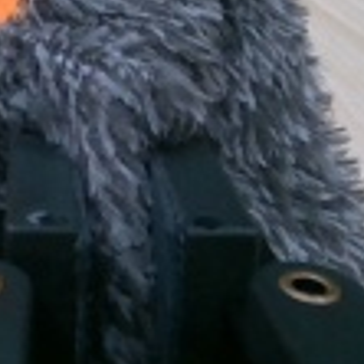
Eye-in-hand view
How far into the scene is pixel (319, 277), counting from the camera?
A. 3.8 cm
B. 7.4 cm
B
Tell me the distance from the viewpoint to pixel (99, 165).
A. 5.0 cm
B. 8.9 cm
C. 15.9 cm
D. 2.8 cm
B
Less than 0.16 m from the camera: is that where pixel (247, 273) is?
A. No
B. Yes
B
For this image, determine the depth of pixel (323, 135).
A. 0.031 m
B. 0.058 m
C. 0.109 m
C
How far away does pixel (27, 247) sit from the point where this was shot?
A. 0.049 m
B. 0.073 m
B
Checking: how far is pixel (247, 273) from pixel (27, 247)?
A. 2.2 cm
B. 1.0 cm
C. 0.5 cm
A
